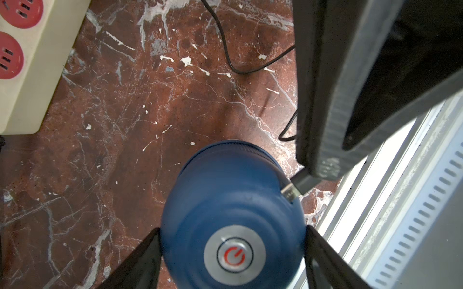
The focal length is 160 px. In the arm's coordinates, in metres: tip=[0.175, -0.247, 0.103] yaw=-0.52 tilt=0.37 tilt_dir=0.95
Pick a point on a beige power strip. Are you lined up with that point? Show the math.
Beige power strip: at (45, 41)
Spot straight below the gripper: (230, 235)
Gap right in the image ~ -0.162 m
Gap up in the image ~ 0.132 m
Image right, in the arm's axes = (cos(yaw), sin(yaw)) = (cos(-0.52), sin(-0.52)) = (0.868, -0.497)
Image up, in the arm's axes = (-sin(yaw), cos(yaw)) = (0.497, 0.868)
Move = gap right * image right + gap up * image up = -0.162 * (0.868, -0.497) + 0.132 * (0.497, 0.868) = (-0.075, 0.195) m
Target = tip + move = (0.175, -0.247) + (-0.075, 0.195) = (0.100, -0.052) m
Length of the move = sqrt((-0.075)**2 + 0.195**2) = 0.209 m
Lined up (within 0.02 m)? 0.209 >= 0.02, so no
